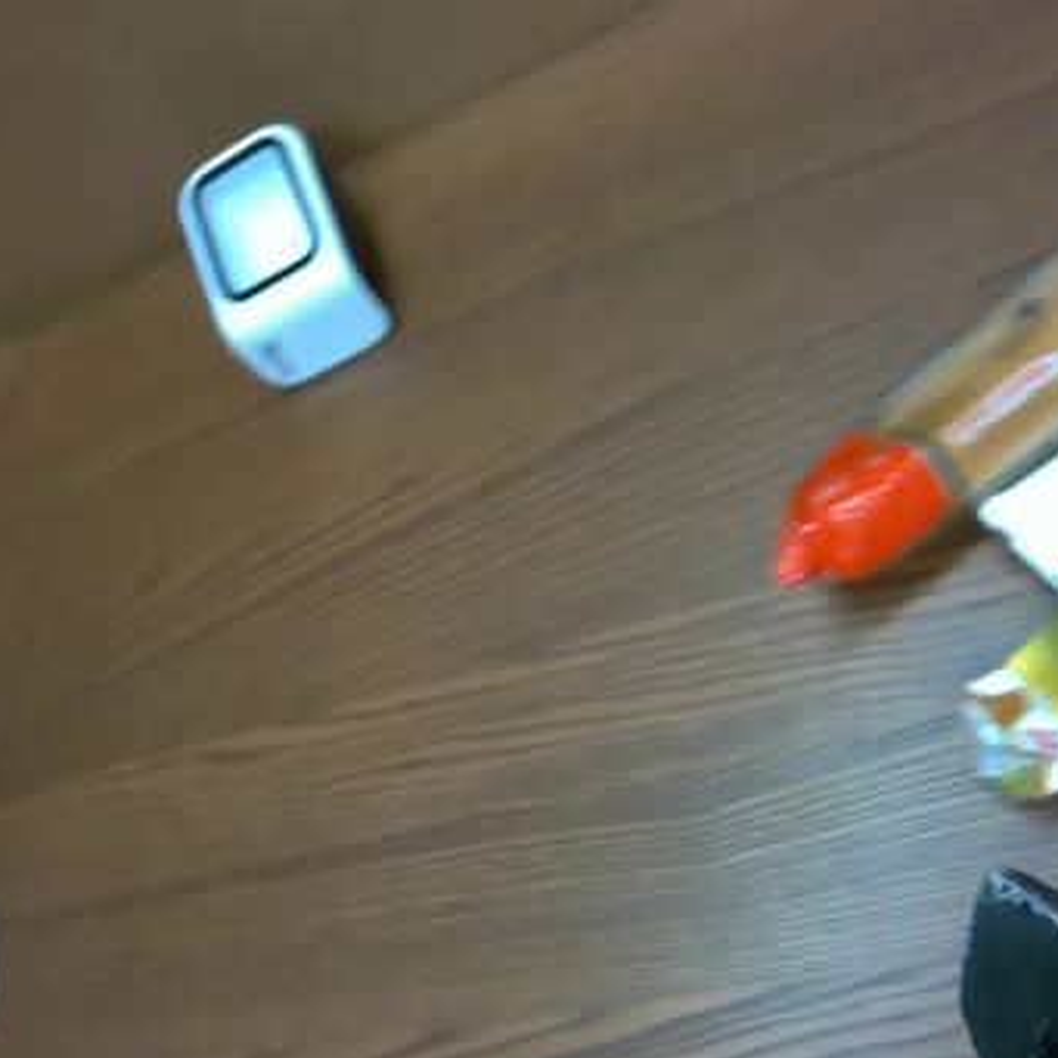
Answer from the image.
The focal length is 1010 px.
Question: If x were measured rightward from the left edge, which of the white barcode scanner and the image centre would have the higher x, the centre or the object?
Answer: The centre.

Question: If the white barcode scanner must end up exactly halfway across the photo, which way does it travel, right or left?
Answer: Right.

